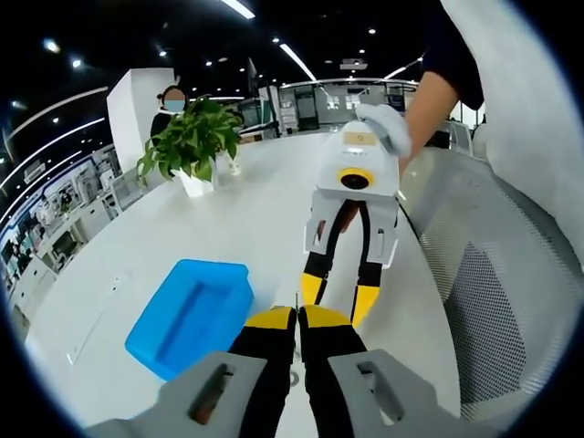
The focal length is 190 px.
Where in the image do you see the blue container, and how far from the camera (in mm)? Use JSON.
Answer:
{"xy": [192, 315], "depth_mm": 218}

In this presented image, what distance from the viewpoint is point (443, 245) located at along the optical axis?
24.1cm

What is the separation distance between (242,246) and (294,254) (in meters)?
0.10

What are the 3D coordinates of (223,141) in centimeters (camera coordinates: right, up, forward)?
(-21.9, 23.5, 52.1)

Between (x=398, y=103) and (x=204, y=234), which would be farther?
(x=398, y=103)

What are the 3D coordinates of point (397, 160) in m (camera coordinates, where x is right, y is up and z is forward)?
(0.090, 0.053, 0.148)

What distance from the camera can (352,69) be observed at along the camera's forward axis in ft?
13.75

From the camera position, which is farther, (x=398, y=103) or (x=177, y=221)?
(x=398, y=103)

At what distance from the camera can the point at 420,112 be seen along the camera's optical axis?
19.4 cm

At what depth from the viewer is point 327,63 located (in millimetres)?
3914

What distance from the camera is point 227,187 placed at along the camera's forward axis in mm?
655

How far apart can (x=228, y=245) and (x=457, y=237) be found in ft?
1.32

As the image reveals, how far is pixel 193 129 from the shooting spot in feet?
1.49

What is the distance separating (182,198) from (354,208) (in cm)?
67.8

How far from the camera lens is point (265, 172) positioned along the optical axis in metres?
0.73

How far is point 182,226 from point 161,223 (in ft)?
0.41

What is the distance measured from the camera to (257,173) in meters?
0.73

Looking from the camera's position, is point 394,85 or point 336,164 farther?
point 394,85
